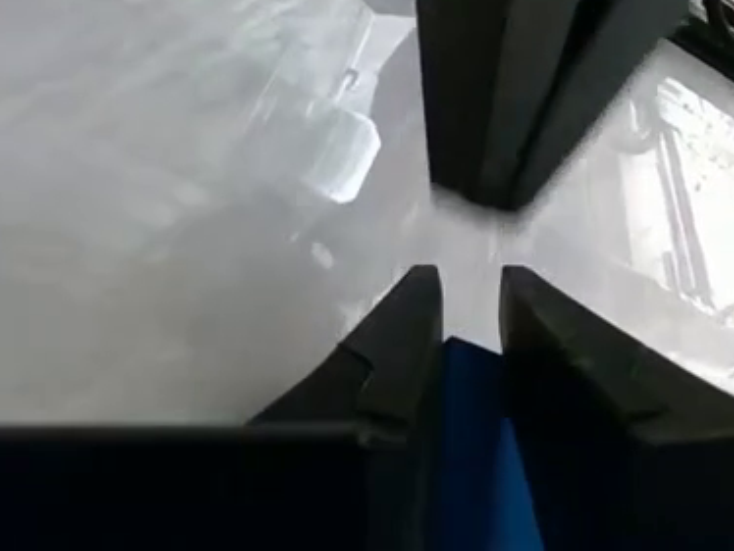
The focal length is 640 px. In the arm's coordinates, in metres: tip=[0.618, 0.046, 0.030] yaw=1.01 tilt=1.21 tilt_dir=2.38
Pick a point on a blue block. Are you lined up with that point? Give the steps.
Blue block: at (470, 414)
Spot straight below the gripper: (406, 368)
Gap right in the image ≈ -0.003 m
Gap up in the image ≈ -0.022 m
Image right, in the arm's axes = (cos(yaw), sin(yaw)) = (cos(1.01), sin(1.01)) = (0.532, 0.847)
Image up, in the arm's axes = (-sin(yaw), cos(yaw)) = (-0.847, 0.532)
Move = gap right * image right + gap up * image up = -0.003 * (0.532, 0.847) + (-0.022) * (-0.847, 0.532) = (0.017, -0.014) m
New position = tip + move = (0.618, 0.046) + (0.017, -0.014) = (0.635, 0.032) m
Distance to move = sqrt(0.017^2 + (-0.014)^2) = 0.022 m
Lined up (within 0.02 m)? 0.022 >= 0.02, so no
